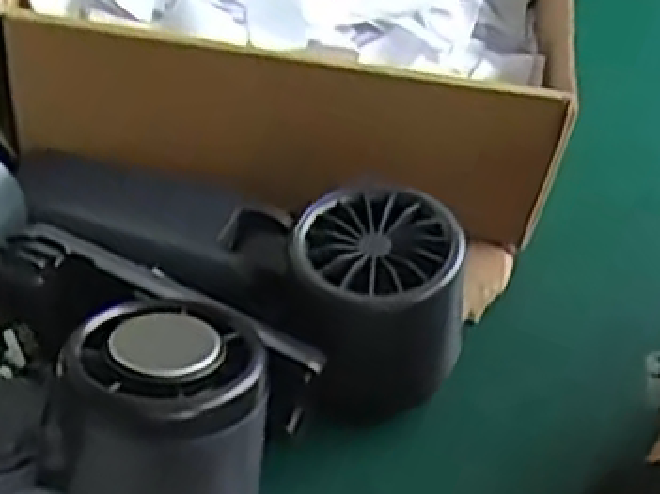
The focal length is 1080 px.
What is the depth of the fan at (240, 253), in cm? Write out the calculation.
Opposite edges: (29, 217), (466, 259)
Physical size ≈ 14.8 cm
Size in pixels = √((466 − 29)² + (259 − 217)²) = 439 px
Depth = focal length × physical size / size in pixels = 1080 × 14.8 / 439 = 36.4 cm
